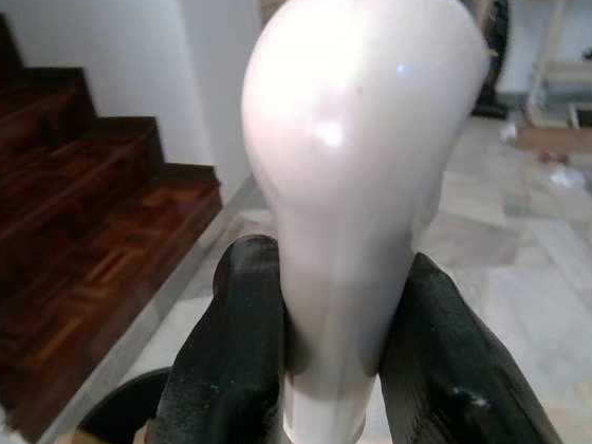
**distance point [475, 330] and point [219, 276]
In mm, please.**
~45 mm

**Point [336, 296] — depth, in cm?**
~7 cm

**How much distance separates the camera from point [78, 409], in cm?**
~90 cm

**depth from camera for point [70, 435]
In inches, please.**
~25 in

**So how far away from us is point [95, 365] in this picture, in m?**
~0.94 m

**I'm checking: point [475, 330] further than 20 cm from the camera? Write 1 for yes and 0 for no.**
0

